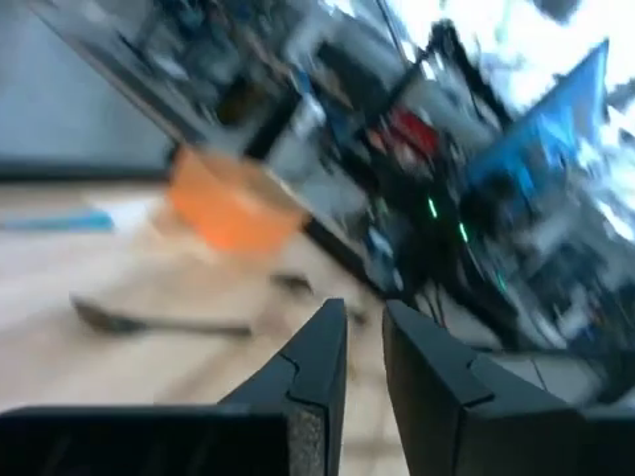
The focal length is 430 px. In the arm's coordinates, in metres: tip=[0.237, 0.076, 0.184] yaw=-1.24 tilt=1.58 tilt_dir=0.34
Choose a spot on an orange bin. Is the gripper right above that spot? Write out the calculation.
Orange bin: at (233, 202)
Where the gripper would land: below the picture
Error right in the picture ≈ -0.056 m
Error up in the picture ≈ 0.405 m
Picture right, in the arm's axes = (cos(yaw), sin(yaw)) = (cos(-1.24), sin(-1.24)) = (0.325, -0.946)
Picture up, in the arm's axes = (-sin(yaw), cos(yaw)) = (0.946, 0.325)
Move = error right × picture right + error up × picture up = -0.056 × (0.325, -0.946) + 0.405 × (0.946, 0.325) = (0.365, 0.185) m
Goal = tip + move = (0.237, 0.076) + (0.365, 0.185) = (0.602, 0.261) m
Length of the move = √(0.365² + 0.185²) = 0.409 m
Lined up (within 0.02 m)? 0.409 ≥ 0.02, so no
